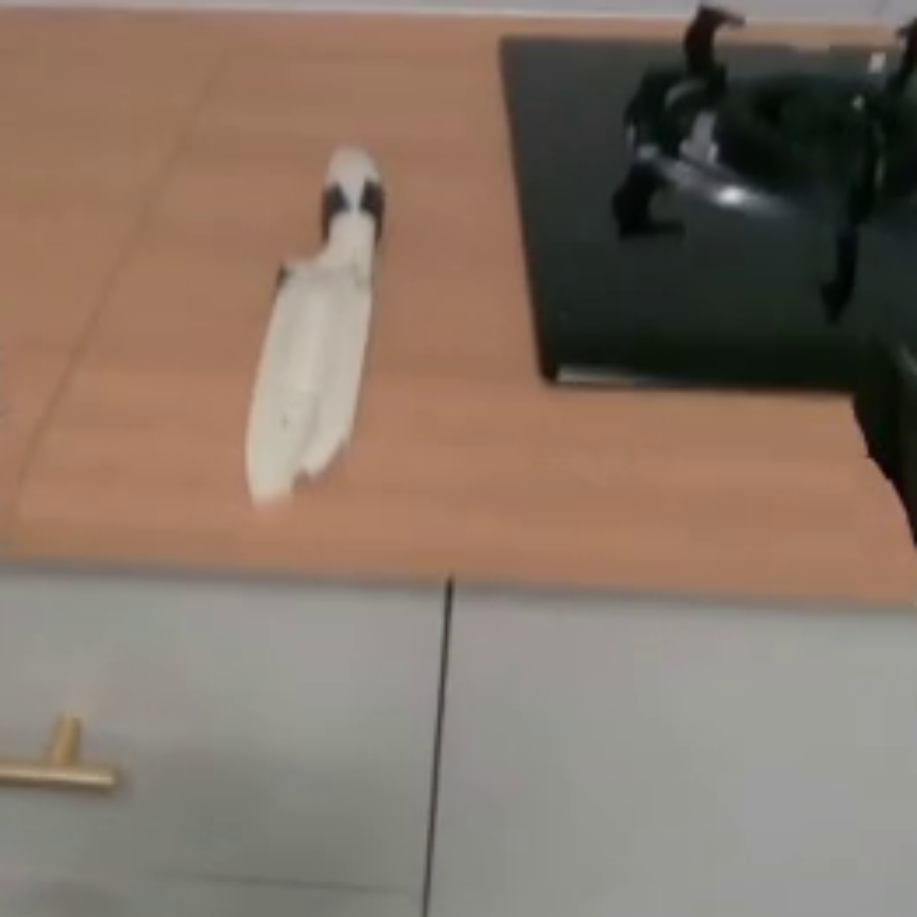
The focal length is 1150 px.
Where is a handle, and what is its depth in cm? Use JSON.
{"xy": [40, 775], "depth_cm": 51.4}
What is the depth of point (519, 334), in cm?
52.3
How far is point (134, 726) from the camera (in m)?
0.52
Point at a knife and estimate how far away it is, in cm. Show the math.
Pixel: (320, 323)
Endpoints: (271, 318), (364, 335)
Size in the image = sqrt((364 - 271)**2 + (335 - 318)**2) = 95 px
Actual size ~ 4.2 cm
Depth = focal length * actual size / size in the image = 1150 * 4.2 / 95 = 50.8 cm
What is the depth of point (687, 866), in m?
0.59
